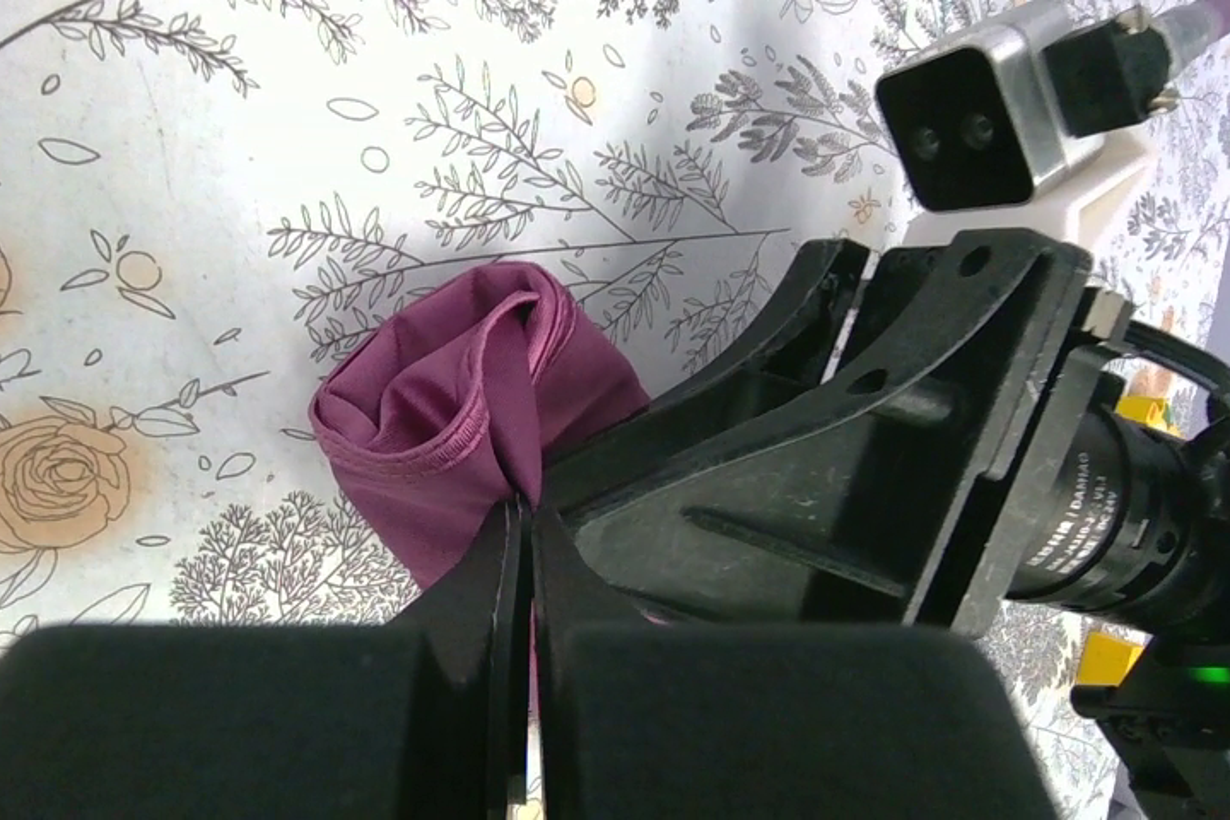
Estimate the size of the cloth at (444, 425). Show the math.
True size ≈ 6.5 cm
Opposite edges: (352, 501), (582, 312)
Size in the image = sqrt((582 - 352)^2 + (501 - 312)^2) = 298 px
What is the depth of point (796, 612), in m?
0.158
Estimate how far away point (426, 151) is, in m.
0.171
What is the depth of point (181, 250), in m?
0.146
